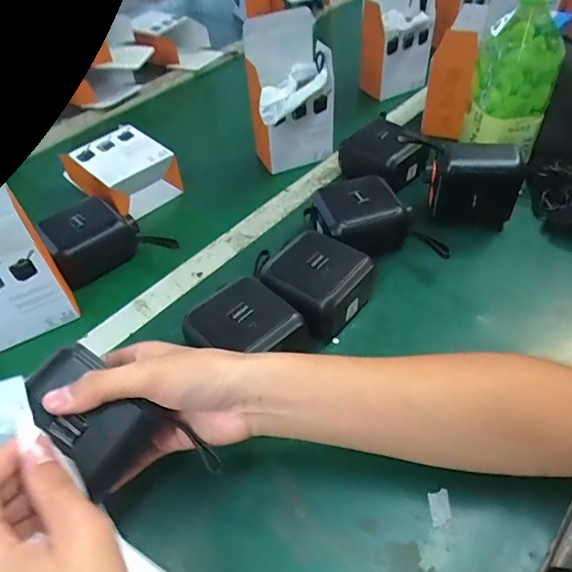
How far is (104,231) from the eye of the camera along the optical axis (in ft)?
1.80

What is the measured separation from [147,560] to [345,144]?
0.51 metres

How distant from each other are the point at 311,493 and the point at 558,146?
54.3 cm

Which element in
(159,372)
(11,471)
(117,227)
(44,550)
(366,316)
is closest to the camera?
(44,550)

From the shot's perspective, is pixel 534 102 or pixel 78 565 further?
pixel 534 102

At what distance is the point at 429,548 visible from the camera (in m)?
0.34

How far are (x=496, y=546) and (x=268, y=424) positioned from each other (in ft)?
0.60

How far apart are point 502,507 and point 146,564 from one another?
263 mm

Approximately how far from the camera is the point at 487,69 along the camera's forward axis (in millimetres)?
549

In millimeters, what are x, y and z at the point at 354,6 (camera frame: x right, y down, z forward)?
(150, -614, 1036)

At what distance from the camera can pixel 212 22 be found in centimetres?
122.1

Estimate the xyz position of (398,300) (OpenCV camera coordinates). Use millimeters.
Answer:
(120, 15, 502)

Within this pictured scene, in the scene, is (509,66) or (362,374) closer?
(362,374)

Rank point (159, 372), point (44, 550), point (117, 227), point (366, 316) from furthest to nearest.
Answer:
point (117, 227) > point (366, 316) > point (159, 372) > point (44, 550)

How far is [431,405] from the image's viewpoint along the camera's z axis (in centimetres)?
32.9

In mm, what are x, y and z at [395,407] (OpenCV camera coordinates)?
(77, 85, 331)

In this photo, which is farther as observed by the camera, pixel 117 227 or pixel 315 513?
pixel 117 227

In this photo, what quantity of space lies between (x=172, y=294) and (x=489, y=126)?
1.424 ft

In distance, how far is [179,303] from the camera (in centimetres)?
52.6

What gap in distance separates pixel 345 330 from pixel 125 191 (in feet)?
1.15

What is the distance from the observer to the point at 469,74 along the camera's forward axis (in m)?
0.59

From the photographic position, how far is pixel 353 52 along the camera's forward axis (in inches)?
38.86

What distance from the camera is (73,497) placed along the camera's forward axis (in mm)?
255
